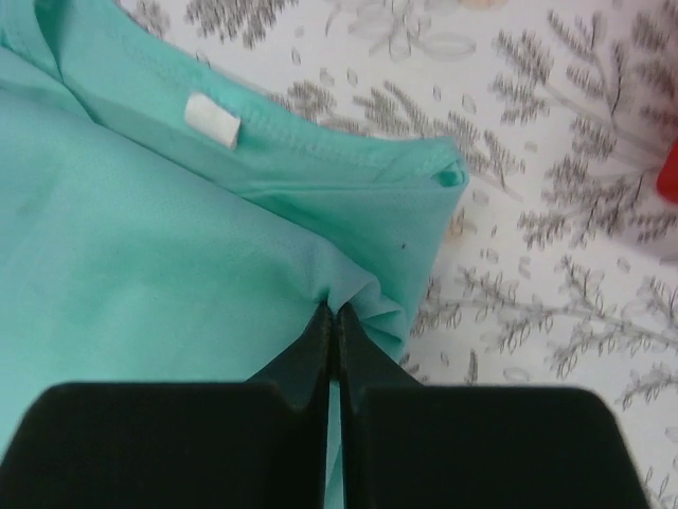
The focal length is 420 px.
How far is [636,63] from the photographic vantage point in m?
0.15

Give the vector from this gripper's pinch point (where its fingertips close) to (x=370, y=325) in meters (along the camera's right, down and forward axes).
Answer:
(0.013, 0.005, 0.005)

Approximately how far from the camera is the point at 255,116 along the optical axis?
169 mm

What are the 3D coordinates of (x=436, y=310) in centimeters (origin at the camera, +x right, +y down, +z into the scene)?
(4.0, 2.1, 17.1)

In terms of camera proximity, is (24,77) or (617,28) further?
(24,77)

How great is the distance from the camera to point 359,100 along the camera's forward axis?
0.17 meters

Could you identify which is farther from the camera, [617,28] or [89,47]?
[89,47]

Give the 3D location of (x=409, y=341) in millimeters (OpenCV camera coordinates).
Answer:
(29, 34, 173)

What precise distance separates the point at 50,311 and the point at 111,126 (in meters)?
0.08

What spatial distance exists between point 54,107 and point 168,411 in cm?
19.6

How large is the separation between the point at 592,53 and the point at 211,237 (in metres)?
0.16

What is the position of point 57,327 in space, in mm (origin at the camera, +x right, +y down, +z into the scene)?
(-118, 28, 173)

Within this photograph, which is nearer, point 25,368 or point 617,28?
point 617,28

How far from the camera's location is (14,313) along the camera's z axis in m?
0.17

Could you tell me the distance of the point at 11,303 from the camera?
0.571 ft

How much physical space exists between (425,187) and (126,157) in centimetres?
11.8

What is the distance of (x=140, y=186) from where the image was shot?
0.16m

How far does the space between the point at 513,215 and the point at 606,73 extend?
6.3 cm

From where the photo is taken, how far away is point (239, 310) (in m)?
0.16

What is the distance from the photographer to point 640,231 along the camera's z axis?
0.16 meters

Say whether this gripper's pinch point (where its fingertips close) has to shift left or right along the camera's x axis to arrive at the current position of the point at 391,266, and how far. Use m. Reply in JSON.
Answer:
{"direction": "right", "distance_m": 0.022}

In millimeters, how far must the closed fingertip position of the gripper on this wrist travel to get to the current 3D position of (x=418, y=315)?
41

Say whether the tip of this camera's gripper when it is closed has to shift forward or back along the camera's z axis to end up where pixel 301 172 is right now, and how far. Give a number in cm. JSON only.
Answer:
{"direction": "forward", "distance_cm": 2.0}

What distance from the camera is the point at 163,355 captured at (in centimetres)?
16.8

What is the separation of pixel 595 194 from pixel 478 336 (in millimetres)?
72
